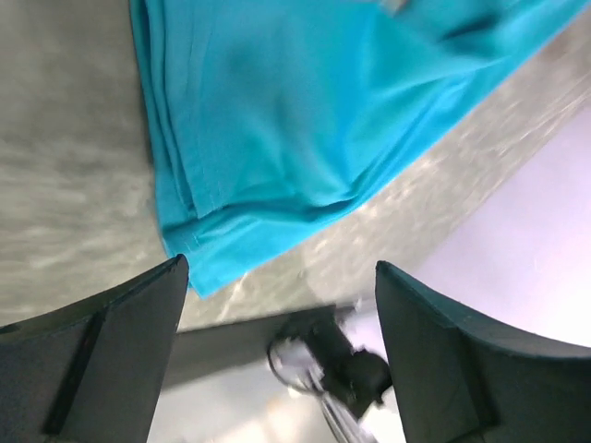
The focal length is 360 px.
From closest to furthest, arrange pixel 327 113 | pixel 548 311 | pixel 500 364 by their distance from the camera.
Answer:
pixel 500 364 < pixel 327 113 < pixel 548 311

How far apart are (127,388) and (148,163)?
0.11 m

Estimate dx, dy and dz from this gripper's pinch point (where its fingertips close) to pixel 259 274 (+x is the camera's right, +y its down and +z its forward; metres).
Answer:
(-0.027, 0.030, 0.194)

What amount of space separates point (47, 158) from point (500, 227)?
737 mm

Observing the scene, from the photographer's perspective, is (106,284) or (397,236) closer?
(106,284)

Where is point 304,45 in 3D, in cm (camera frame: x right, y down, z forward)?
(0.5, -8.7, 17.5)

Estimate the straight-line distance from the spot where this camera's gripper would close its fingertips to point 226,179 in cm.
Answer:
7.8

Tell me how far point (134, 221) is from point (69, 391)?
0.14 meters

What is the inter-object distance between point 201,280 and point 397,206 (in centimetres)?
25.3

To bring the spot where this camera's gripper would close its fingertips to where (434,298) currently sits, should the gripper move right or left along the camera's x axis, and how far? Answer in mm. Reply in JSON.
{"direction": "right", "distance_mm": 45}

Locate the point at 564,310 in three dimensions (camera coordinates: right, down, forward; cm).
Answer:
(47.6, 15.3, 62.9)

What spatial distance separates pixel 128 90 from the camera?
0.15m

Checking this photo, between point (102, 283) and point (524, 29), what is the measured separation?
35.5 centimetres

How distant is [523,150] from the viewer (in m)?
0.57

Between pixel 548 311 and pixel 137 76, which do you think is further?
pixel 548 311

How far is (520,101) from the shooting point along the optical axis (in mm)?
404

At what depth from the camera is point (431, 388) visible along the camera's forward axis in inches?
3.43

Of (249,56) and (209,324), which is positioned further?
(209,324)

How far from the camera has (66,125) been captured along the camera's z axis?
0.14 metres

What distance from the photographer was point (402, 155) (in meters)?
0.28

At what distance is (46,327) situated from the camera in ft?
0.25

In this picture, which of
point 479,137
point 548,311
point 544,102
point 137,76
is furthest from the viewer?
point 548,311

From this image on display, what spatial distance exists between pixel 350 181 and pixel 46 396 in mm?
206

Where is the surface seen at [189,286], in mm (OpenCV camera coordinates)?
(-81, 49, 281)

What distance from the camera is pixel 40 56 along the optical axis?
0.396 feet

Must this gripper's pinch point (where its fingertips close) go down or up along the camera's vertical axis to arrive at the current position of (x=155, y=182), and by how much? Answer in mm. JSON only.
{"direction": "up", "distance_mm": 39}

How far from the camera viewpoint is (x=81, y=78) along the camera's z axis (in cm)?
13.3
